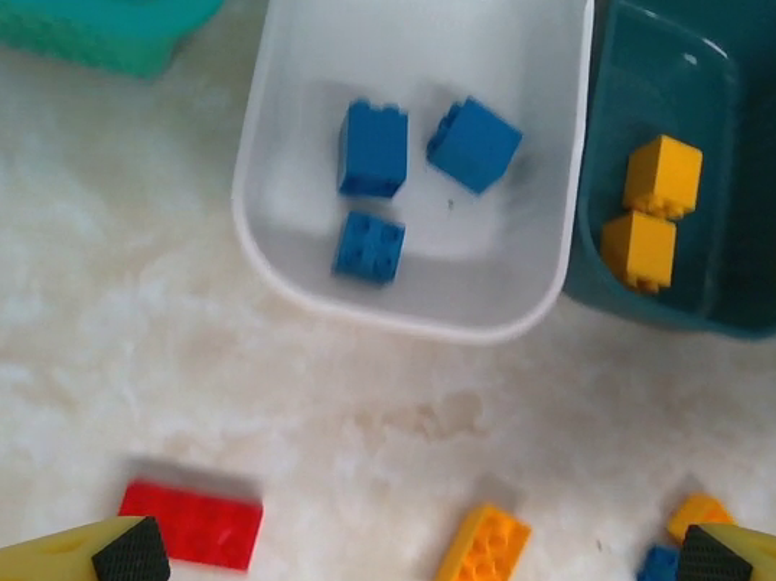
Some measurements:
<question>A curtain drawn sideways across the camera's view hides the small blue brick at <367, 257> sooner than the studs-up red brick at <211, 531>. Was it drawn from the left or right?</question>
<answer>right</answer>
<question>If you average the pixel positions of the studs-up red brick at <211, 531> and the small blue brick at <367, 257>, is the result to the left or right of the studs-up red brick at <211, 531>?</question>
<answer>right</answer>
